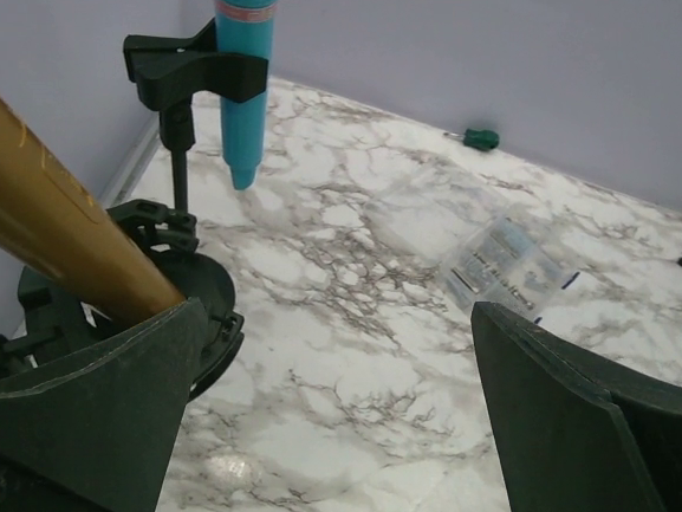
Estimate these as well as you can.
Distance from the fingertips to the gold microphone at pixel (52,245): 10.2 cm.
The blue microphone at pixel (244,125) lies roughly 22.7 cm from the fingertips.
